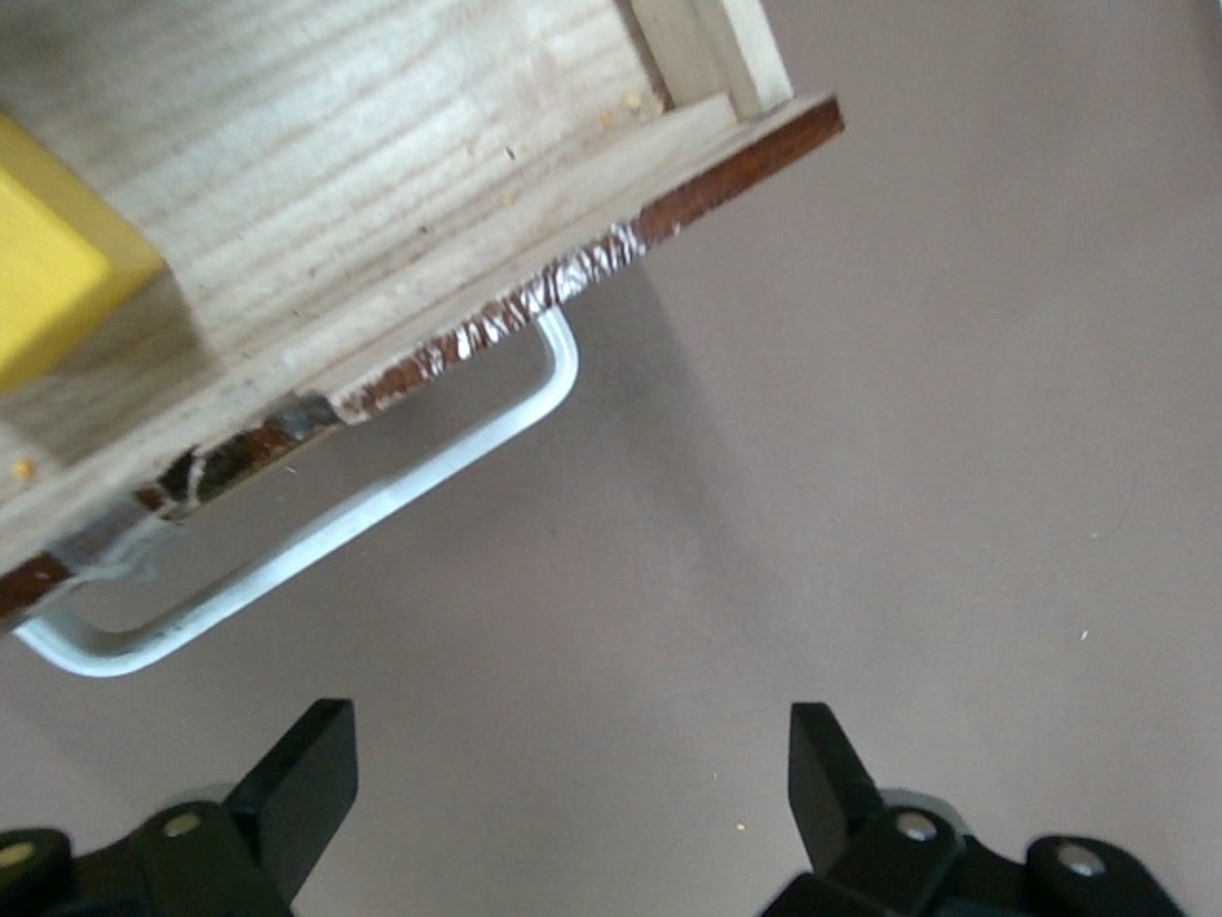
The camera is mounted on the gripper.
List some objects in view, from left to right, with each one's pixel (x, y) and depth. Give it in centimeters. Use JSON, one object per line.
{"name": "yellow block", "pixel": [67, 260], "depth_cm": 15.6}
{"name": "wooden drawer", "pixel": [346, 203], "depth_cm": 21.2}

